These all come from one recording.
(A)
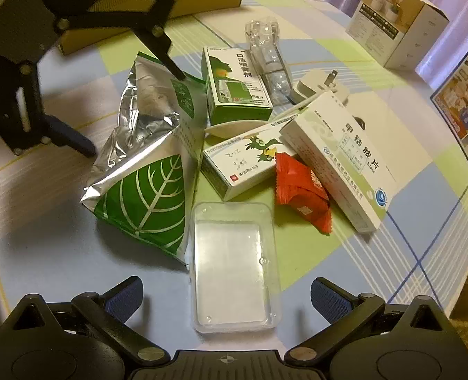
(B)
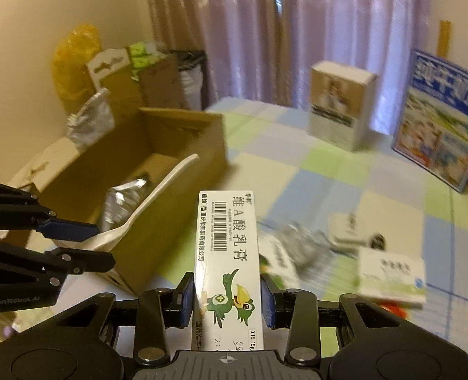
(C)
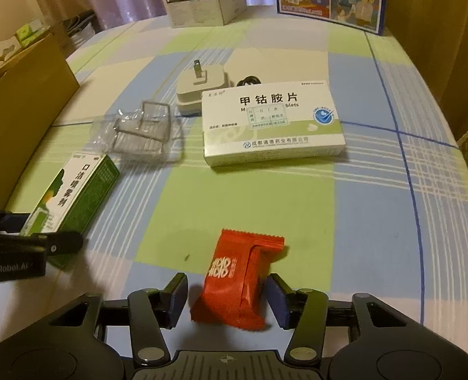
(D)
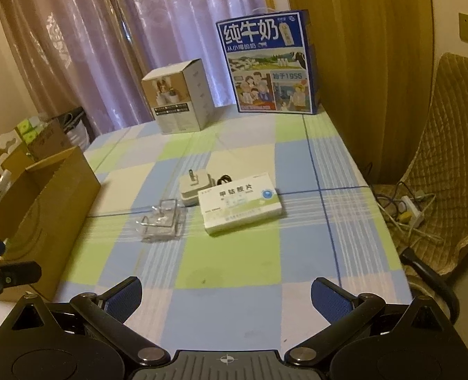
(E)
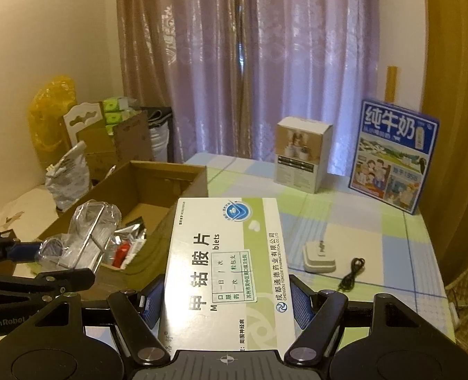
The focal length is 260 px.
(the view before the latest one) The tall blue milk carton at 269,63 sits 23.6 inches from the camera.
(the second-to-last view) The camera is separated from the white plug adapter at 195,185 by 18.4 inches.
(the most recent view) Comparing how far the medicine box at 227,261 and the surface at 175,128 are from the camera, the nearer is the medicine box at 227,261.
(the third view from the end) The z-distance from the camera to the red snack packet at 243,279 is 5.2 inches.
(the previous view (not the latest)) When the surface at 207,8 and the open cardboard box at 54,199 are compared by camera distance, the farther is the surface at 207,8.
